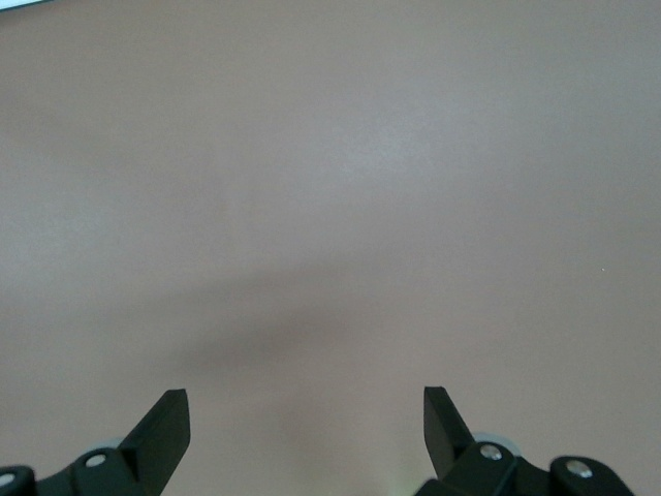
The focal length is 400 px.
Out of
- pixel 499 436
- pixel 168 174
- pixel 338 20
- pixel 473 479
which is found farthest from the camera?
pixel 499 436

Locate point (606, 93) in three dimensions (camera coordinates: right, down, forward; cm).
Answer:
(41.2, -23.5, 59.6)

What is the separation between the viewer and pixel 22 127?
626mm

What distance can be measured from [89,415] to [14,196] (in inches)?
15.31

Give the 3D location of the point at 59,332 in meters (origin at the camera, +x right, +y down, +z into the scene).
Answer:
(-0.463, 0.140, 0.670)

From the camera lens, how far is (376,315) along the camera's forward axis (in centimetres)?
65.3

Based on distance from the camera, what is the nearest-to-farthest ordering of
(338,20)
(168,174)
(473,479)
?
(473,479) → (338,20) → (168,174)

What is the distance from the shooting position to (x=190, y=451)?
0.694m

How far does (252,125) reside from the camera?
0.617m

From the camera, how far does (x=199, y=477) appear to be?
70.1cm

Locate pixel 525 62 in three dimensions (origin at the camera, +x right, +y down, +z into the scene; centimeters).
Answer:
(28.8, -28.0, 59.3)

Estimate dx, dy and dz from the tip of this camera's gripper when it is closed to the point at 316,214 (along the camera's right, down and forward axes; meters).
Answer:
(-0.015, -0.115, 0.470)

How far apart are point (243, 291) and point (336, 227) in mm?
185

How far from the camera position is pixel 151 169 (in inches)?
24.81

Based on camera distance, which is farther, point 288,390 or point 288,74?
point 288,390

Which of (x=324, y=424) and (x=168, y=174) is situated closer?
(x=168, y=174)

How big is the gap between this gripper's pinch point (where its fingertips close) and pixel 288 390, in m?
0.545

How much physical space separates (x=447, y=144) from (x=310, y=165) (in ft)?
0.703

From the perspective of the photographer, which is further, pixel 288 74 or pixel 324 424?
pixel 324 424

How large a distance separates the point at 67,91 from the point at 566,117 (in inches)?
30.31

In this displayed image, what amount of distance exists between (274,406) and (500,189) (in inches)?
20.24

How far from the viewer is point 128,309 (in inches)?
26.06

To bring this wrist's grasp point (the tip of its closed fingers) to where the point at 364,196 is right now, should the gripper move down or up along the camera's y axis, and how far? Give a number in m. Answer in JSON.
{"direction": "up", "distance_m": 0.142}

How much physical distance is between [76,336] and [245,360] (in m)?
0.288

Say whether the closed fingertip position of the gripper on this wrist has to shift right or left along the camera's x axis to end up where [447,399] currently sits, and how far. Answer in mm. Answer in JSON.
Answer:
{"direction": "right", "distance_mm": 50}

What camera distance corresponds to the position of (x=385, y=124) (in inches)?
24.08

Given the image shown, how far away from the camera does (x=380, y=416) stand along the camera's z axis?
2.223ft
